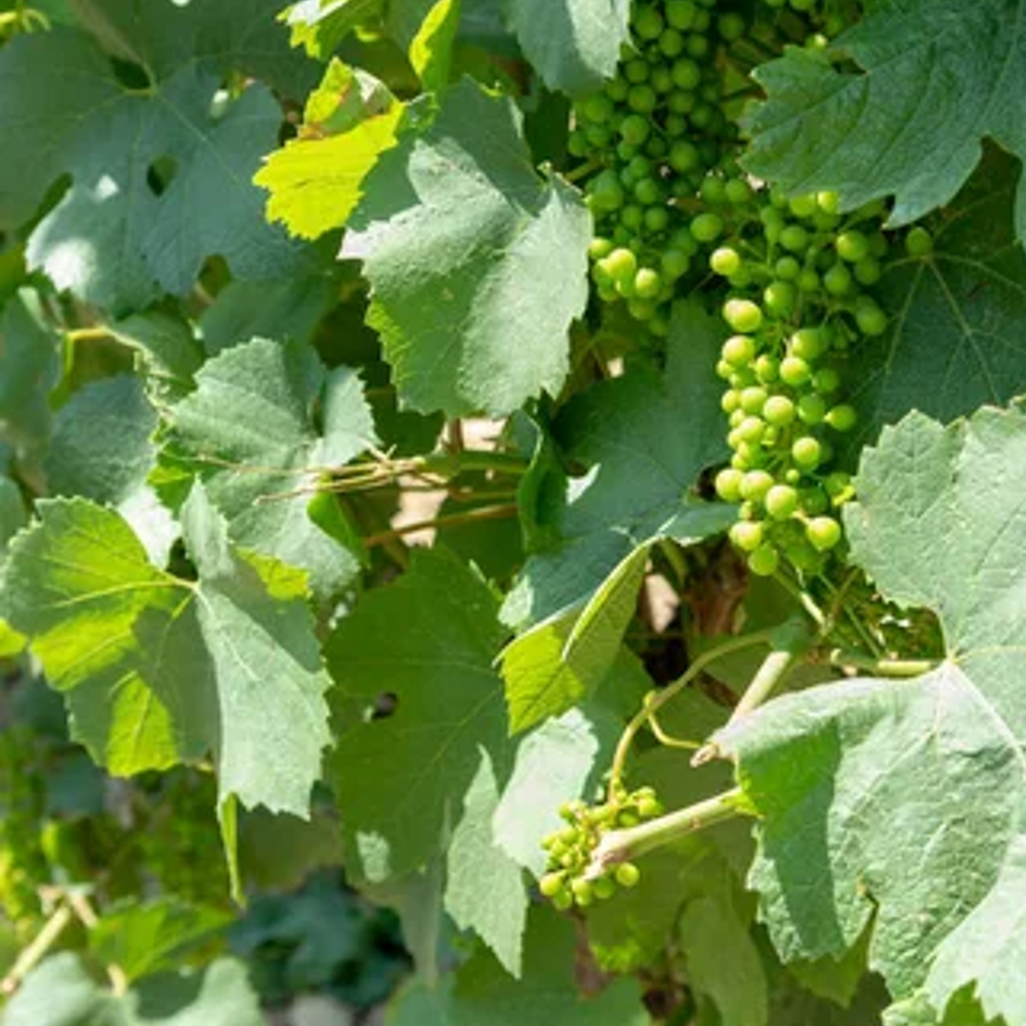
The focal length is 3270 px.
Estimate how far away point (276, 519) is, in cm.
87.4
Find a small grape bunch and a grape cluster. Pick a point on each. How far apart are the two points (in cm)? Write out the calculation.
Small grape bunch: pixel (794, 365), depth ≈ 74.0 cm
Grape cluster: pixel (685, 11), depth ≈ 75.5 cm
Offset across the image ≈ 8.5 cm
Depth offset = 75.5 - 74.0 = 1.5 cm
Straight-line distance = √(offset across the image² + depth offset²) = √(8.5² + 1.5²) = 8.6 cm
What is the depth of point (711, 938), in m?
0.928
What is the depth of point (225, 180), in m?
0.931
